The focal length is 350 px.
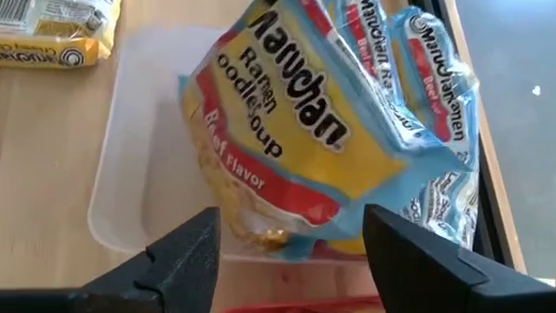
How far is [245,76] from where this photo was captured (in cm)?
15.2

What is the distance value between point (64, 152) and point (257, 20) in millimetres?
171

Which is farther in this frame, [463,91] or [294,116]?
[463,91]

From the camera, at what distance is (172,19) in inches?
10.88

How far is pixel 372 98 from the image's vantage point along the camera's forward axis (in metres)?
0.130

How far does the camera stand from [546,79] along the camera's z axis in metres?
1.420

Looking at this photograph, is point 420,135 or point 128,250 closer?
point 420,135

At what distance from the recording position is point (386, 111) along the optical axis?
13.1 centimetres

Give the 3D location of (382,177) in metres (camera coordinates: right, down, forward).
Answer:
(0.039, 0.008, 0.132)

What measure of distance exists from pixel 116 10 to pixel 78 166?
4.83 inches

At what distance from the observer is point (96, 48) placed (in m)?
0.238

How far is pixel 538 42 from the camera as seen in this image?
147.4cm

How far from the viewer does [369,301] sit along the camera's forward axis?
169mm

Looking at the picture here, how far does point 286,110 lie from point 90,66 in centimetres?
19.0

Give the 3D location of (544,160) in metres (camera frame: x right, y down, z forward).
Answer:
(0.978, 0.016, 1.302)

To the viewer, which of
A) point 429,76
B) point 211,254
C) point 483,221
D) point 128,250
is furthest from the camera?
point 483,221

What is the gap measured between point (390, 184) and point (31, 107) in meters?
0.248
